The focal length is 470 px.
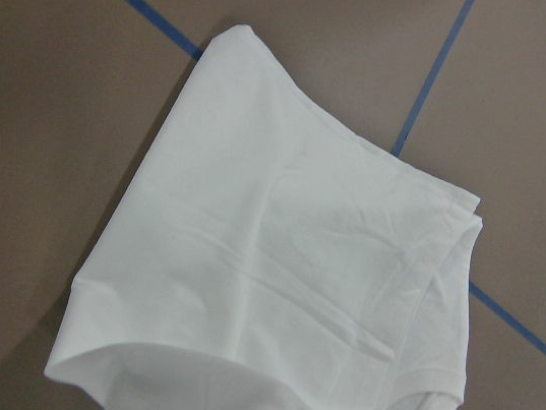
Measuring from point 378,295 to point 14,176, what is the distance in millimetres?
319

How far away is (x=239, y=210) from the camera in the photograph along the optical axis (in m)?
0.387

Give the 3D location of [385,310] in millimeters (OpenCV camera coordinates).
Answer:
(104, 98, 445)

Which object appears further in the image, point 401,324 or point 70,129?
point 401,324

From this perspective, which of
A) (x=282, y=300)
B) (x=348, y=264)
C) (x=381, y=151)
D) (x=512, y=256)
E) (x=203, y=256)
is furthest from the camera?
(x=512, y=256)

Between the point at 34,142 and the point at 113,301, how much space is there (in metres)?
0.124

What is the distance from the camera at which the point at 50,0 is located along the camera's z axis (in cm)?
33.5

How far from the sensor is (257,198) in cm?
39.5

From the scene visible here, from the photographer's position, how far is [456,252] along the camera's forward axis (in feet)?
1.614

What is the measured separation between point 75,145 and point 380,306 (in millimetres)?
297

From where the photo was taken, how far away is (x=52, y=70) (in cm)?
33.2

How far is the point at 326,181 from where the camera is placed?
43.0 cm

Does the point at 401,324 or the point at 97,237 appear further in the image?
the point at 401,324

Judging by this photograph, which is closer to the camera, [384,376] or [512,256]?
[384,376]

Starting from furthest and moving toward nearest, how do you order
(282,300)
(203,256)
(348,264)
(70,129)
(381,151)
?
(381,151) > (348,264) > (282,300) > (203,256) > (70,129)

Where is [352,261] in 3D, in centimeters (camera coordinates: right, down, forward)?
(7.2, 5.2, 43.4)

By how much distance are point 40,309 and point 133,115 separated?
153mm

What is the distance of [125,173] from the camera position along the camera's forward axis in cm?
35.0

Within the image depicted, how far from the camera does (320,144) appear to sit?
431mm

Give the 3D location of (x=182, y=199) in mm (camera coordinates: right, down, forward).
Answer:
(-71, -4, 367)

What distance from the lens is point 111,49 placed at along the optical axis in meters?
0.352

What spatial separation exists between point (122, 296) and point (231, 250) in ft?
0.298

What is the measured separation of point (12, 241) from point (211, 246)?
0.141m
